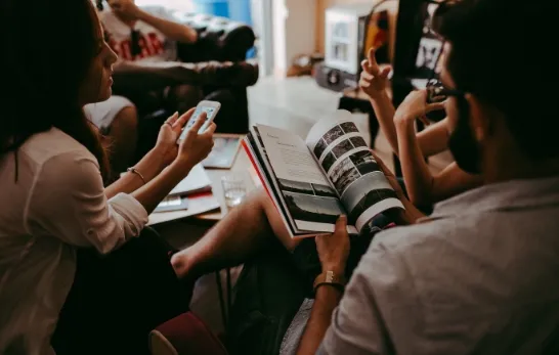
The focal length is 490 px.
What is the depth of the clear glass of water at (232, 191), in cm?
148.3
